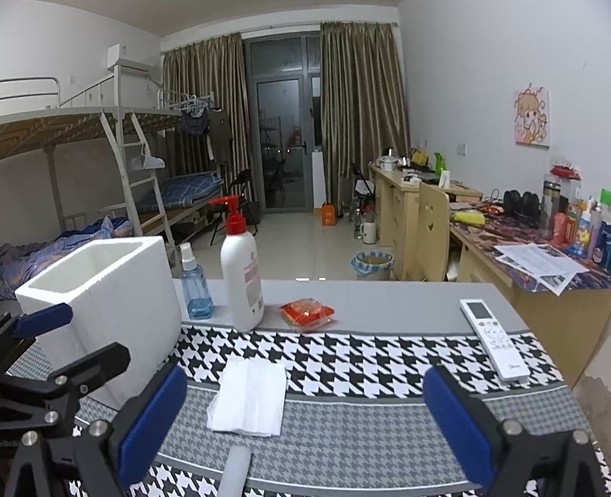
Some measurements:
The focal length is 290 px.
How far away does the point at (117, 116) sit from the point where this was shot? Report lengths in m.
1.594 metres.
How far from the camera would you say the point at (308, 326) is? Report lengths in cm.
40.1 centimetres from the camera.
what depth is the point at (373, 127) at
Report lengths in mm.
I'd estimate 3461 millimetres.
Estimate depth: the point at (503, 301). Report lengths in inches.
Estimated at 17.7 inches.
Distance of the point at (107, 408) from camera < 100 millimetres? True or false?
False.
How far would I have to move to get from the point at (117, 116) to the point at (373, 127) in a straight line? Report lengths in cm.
Just about 296.1 centimetres.
